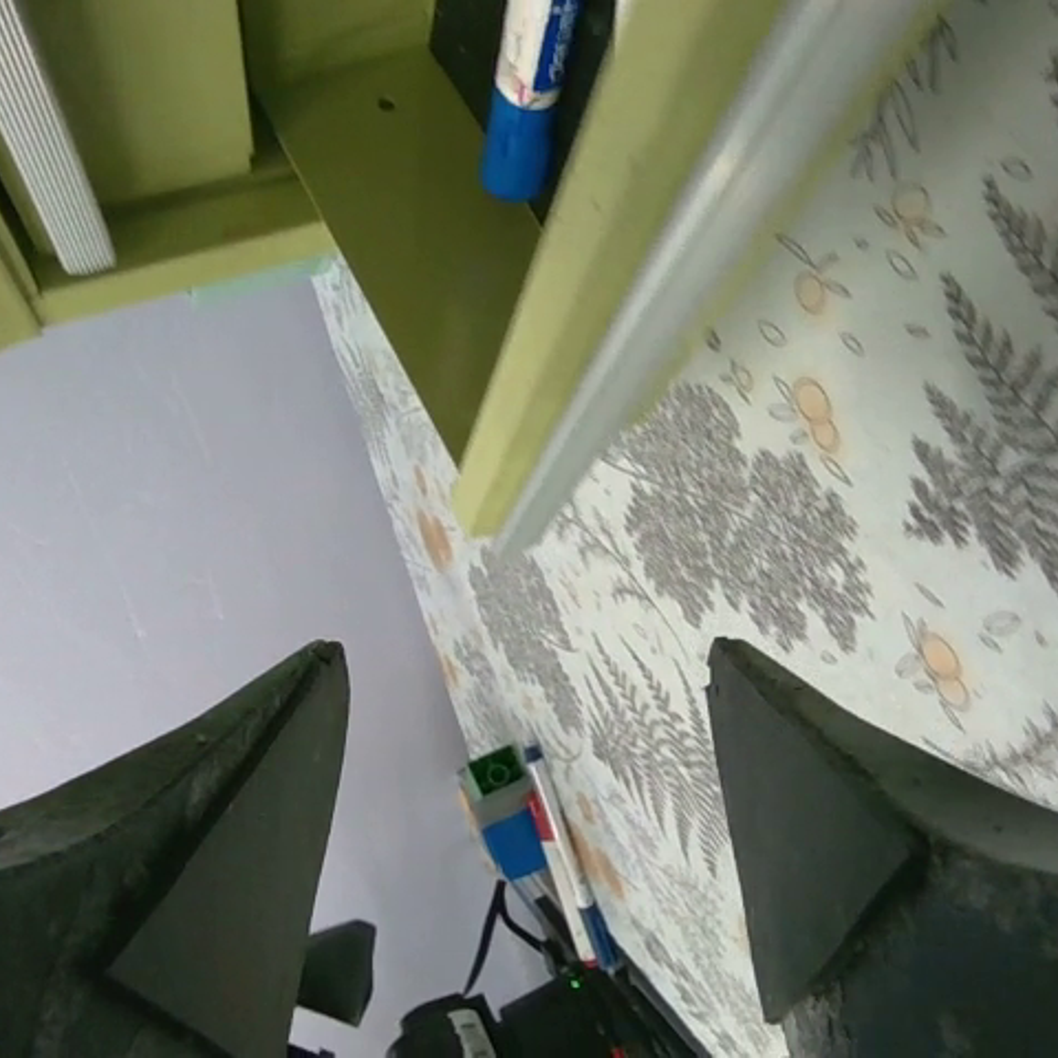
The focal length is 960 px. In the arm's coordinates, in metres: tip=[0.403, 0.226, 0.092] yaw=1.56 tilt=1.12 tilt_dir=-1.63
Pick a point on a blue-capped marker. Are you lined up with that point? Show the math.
Blue-capped marker: at (525, 60)
Spot straight below the gripper: (956, 481)
Error right in the picture ≈ -0.110 m
Error up in the picture ≈ 0.043 m
Picture right, in the arm's axes = (cos(yaw), sin(yaw)) = (cos(1.56), sin(1.56)) = (0.011, 1.000)
Picture up, in the arm's axes = (-sin(yaw), cos(yaw)) = (-1.000, 0.011)
Move = error right × picture right + error up × picture up = -0.110 × (0.011, 1.000) + 0.043 × (-1.000, 0.011) = (-0.044, -0.110) m
New position = tip + move = (0.403, 0.226) + (-0.044, -0.110) = (0.359, 0.116) m
Length of the move = √((-0.044)² + (-0.110)²) = 0.118 m
Lined up (within 0.02 m)? 0.118 ≥ 0.02, so no
